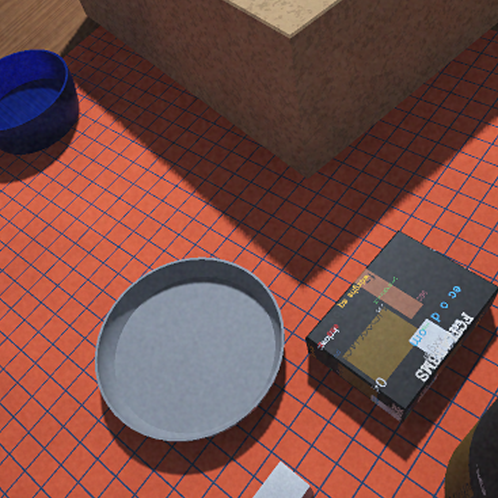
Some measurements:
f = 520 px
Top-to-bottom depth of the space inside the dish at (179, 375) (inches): 0.4
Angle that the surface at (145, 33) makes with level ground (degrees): 90
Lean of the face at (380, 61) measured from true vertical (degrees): 0
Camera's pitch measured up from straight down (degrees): 34
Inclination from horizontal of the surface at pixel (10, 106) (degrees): 0
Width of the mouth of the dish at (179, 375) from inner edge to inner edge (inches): 3.2
